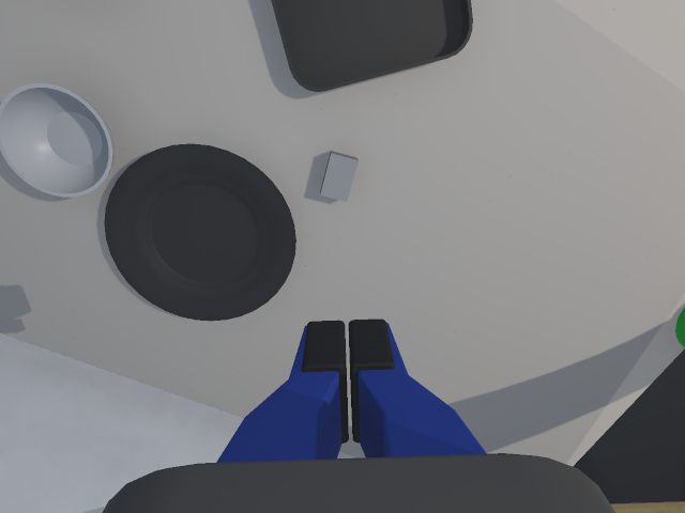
measured distance the block located at column 338, row 175 to the bowl located at column 55, row 140	24.2 cm
viewer distance to the bowl located at column 55, row 140	34.6 cm
the plate located at column 200, row 232 depth from viewpoint	38.2 cm
distance the plate located at column 200, row 232 to point column 182, row 258	3.3 cm
viewer distance to the block located at column 338, row 175	35.5 cm
closest to lens, point column 138, row 242 or point column 160, row 43	point column 160, row 43
point column 680, row 270 depth from viewpoint	42.7 cm
viewer distance to point column 630, row 171	38.5 cm
